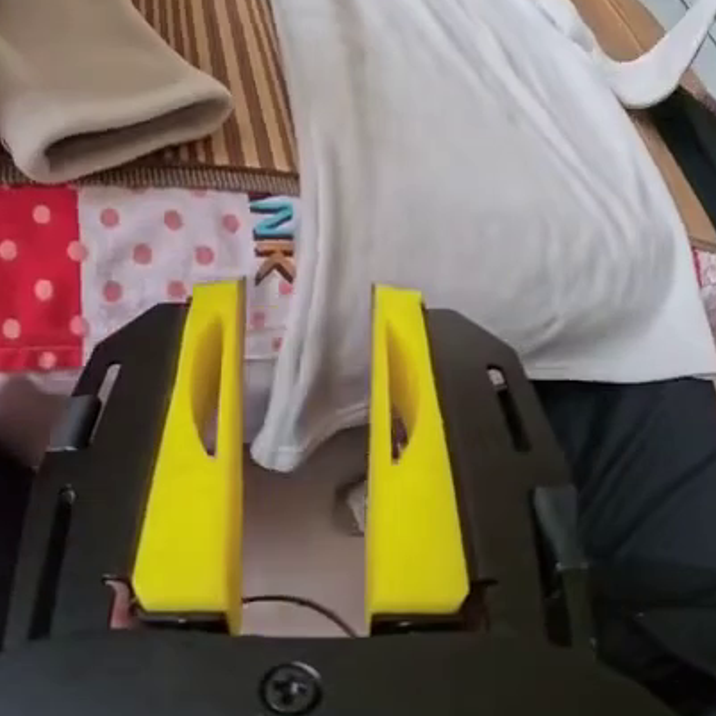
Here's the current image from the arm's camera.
Quick one: how much further out is the surface at (2, 443) than the surface at (86, 234)?
A: 1.2 cm
B: 2.5 cm
C: 10.4 cm
D: 5.1 cm
-> D
Quick one: how much further out is the surface at (566, 11) than the surface at (54, 213)?
A: 34.6 cm
B: 53.6 cm
-> A
Quick one: how much further out is the surface at (650, 391) than the surface at (415, 9)?
A: 21.1 cm
B: 31.4 cm
C: 14.2 cm
D: 9.6 cm
-> D
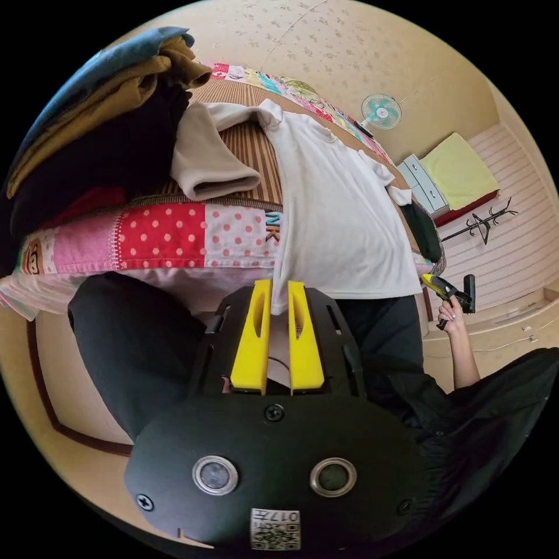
Quick one: how much further out is the surface at (345, 219) than the surface at (257, 170)?
A: 6.6 cm
B: 4.3 cm
-> A
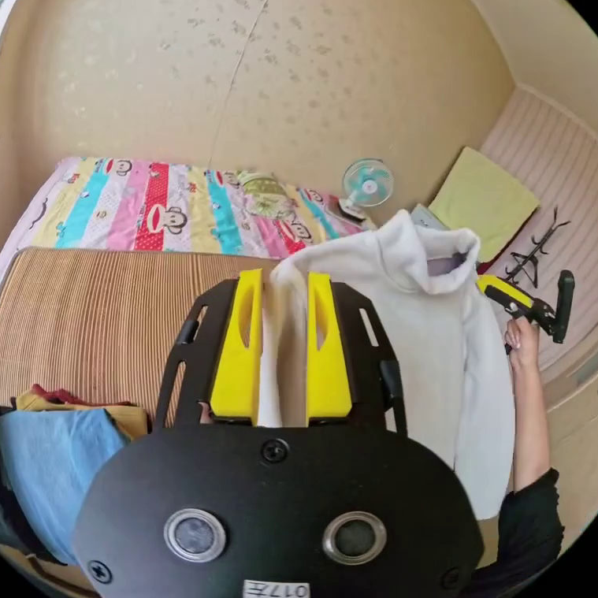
Quick one: how much further out is the surface at (374, 113) than the surface at (173, 99)?
A: 63.5 cm
B: 42.8 cm
-> B
